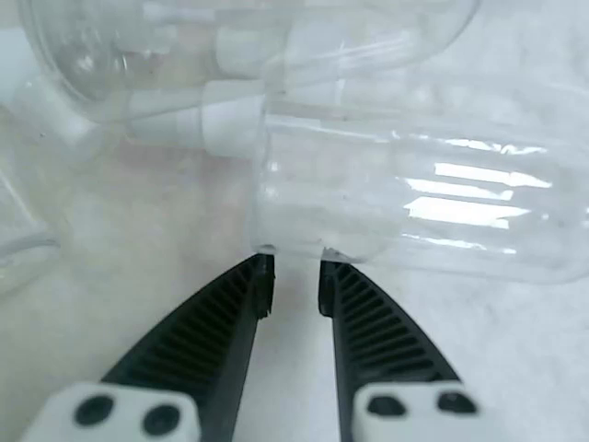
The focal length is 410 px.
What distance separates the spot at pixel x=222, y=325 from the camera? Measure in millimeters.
around 101 mm
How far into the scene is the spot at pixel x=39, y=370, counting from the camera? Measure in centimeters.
around 15.5 cm
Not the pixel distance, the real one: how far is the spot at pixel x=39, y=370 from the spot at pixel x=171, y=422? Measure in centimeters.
around 11.7 cm
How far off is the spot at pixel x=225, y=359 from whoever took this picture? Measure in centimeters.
around 9.0 cm
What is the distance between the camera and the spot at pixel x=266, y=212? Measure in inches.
around 5.6 in
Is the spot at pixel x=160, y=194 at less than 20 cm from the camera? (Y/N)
Y
